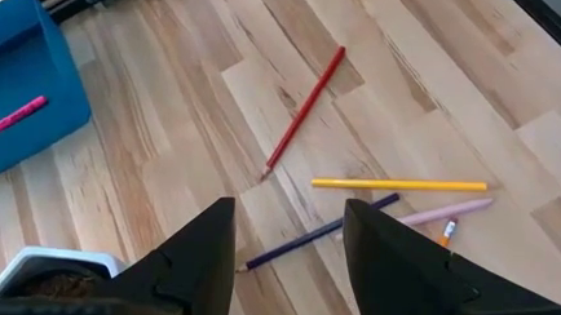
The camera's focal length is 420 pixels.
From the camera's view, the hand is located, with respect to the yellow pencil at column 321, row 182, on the left.
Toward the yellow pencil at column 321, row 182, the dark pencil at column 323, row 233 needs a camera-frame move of 0.0 cm to the left, 4.7 cm up and 1.6 cm forward.
